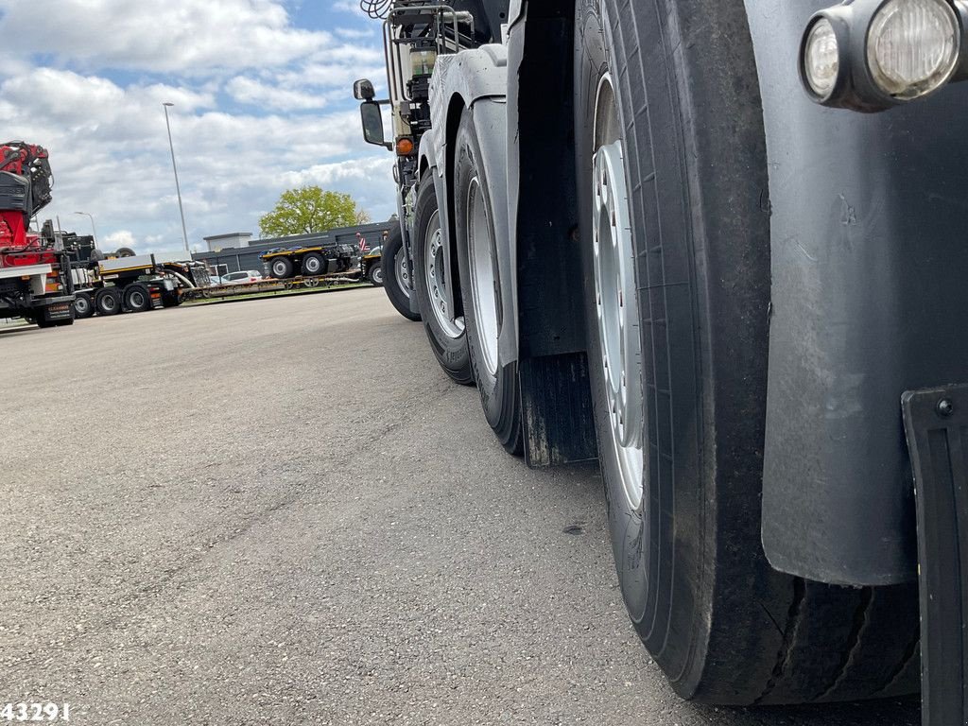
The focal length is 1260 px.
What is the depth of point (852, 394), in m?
1.292
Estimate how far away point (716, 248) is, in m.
1.368
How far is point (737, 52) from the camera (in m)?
1.367
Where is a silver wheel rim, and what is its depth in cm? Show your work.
Position in the image: (618, 299)
Edges: (603, 78), (634, 509)
Apparent size = √((634 − 603)² + (509 − 78)²) = 432 px
Real size ≈ 58.0 cm
Depth = focal length × real size ÷ apparent size = 1260 × 58.0 ÷ 432 = 169.2 cm
